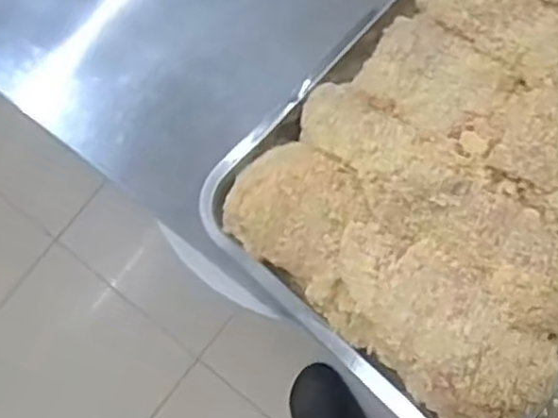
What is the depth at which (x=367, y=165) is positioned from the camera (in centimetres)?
49.2

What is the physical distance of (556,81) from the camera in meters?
0.436

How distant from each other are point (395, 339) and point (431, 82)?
0.181 metres

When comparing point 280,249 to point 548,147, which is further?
point 280,249

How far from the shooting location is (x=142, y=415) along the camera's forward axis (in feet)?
4.868

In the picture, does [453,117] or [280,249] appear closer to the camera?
[453,117]

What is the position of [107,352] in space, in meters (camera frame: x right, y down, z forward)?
(-0.339, 0.295, 1.591)

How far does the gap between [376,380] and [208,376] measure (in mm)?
1059

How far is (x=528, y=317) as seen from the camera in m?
0.422

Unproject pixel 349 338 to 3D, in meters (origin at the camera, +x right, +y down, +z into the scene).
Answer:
(0.048, 0.086, 0.480)

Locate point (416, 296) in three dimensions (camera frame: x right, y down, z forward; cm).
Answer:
(8.6, 5.5, 44.3)

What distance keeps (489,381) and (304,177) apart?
0.187 m

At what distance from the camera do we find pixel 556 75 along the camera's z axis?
0.437 metres

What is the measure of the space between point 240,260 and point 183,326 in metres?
1.017

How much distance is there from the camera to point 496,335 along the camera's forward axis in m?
0.426

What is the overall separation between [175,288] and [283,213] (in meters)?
1.077

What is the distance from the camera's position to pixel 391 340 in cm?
45.2

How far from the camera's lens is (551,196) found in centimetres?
43.6

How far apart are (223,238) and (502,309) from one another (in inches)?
8.25

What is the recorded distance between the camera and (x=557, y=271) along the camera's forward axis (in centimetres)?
42.0
